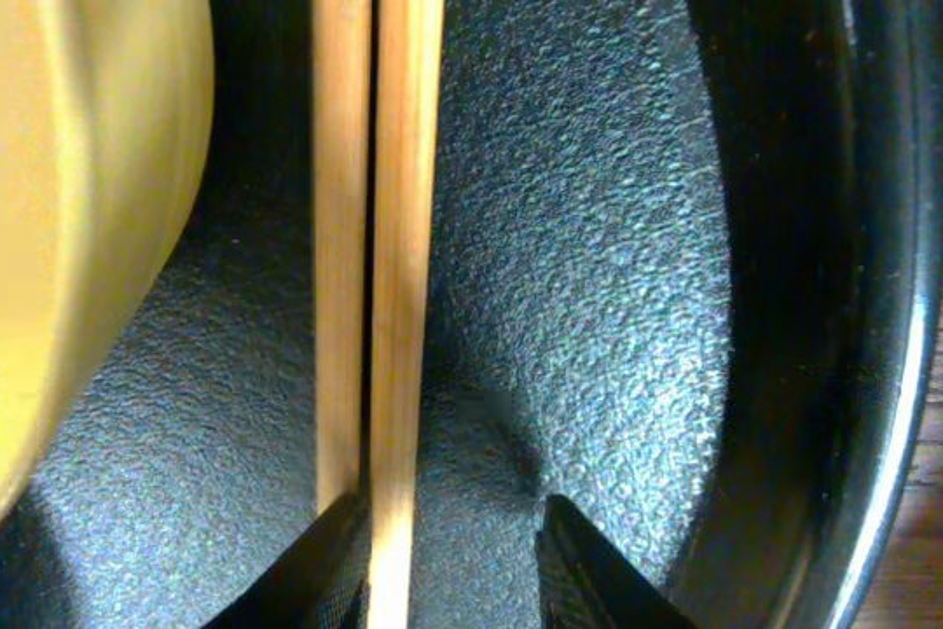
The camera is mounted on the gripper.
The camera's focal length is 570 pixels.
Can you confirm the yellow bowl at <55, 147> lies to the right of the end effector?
Nope.

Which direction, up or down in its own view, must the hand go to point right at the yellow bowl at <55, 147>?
up

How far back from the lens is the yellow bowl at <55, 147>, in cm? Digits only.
4.3

